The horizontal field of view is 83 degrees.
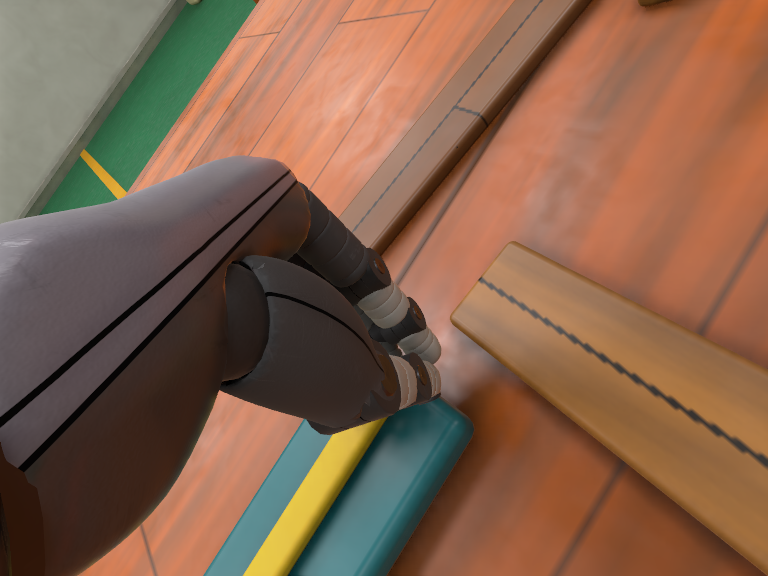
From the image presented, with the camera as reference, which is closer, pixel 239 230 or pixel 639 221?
pixel 239 230

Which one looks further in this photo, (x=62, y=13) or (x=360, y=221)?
(x=62, y=13)

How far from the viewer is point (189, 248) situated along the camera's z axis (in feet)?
0.223

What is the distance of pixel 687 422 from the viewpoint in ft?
0.447

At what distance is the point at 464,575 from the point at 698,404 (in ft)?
0.343

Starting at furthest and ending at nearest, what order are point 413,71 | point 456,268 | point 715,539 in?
1. point 413,71
2. point 456,268
3. point 715,539

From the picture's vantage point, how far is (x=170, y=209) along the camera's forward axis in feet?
0.240

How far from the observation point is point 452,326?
0.215 metres

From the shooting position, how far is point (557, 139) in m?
0.226

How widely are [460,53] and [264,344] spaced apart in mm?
300

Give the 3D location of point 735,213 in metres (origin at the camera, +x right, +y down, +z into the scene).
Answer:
(0.133, -0.028, 0.163)

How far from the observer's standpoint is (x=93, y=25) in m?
5.446

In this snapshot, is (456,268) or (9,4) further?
(9,4)

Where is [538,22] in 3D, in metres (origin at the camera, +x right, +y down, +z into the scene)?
(0.092, -0.158, 0.256)

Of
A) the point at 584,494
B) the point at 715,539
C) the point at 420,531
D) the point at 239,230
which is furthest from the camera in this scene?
the point at 420,531

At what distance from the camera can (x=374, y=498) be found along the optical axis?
0.592 feet

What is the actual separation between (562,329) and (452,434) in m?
0.061

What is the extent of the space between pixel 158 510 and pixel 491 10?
41.7 cm

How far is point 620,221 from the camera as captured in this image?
18.7 centimetres

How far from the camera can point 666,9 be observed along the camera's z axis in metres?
0.220

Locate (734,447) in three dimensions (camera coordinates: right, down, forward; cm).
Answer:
(10.4, 4.7, 12.7)

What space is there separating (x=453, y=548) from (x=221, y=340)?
0.495ft

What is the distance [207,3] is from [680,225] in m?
6.382
